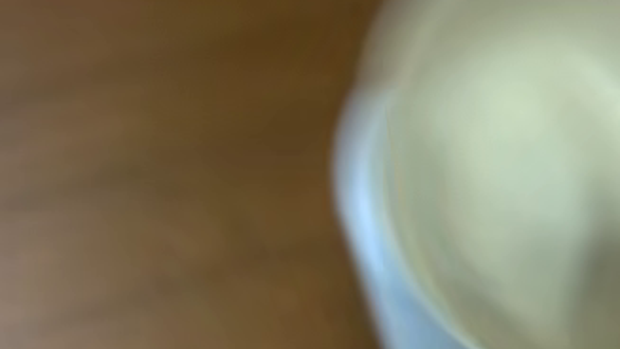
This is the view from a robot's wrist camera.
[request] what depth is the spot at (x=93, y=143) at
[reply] approximately 0.280 metres
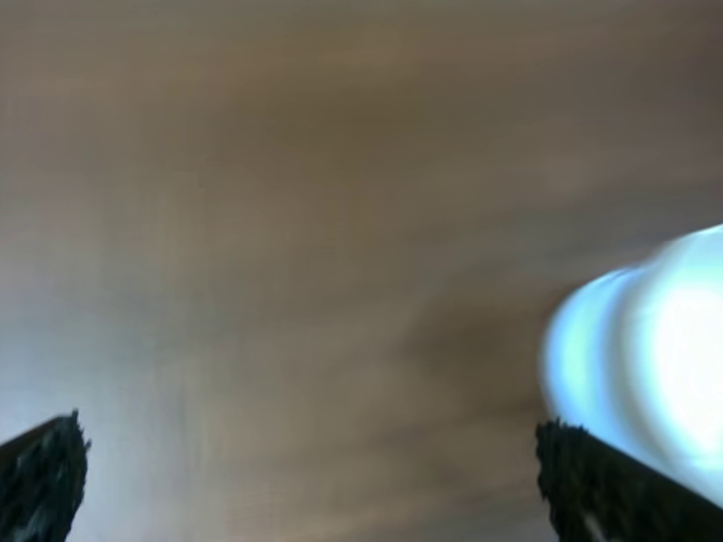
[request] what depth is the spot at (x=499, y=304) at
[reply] approximately 0.361 metres
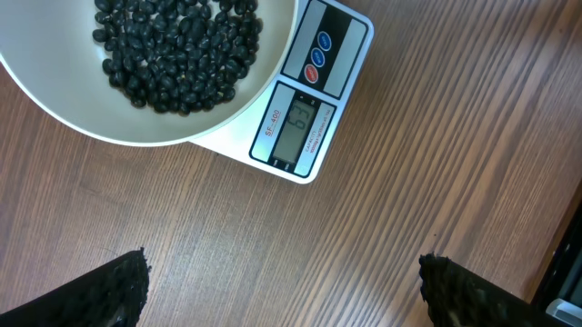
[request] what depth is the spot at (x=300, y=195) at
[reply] approximately 0.276 metres
